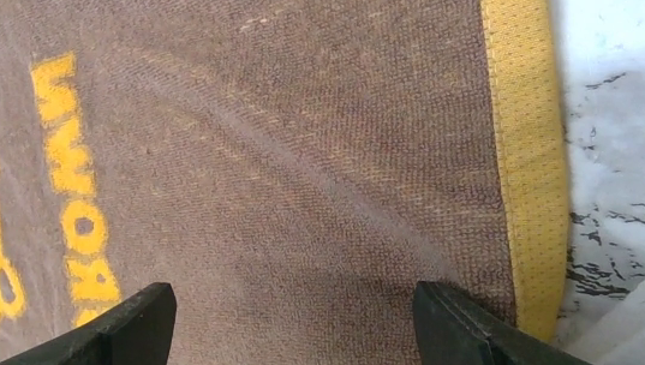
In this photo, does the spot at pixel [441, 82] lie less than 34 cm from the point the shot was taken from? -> Yes.
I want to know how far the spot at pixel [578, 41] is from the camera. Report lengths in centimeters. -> 12.5 cm.
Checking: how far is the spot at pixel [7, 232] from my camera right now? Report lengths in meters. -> 0.285 m.
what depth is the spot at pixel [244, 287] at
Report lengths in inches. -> 7.3 in.
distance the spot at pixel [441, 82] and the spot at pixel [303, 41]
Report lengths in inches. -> 1.9 in.
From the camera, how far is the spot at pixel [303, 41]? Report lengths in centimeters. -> 16.5 cm.
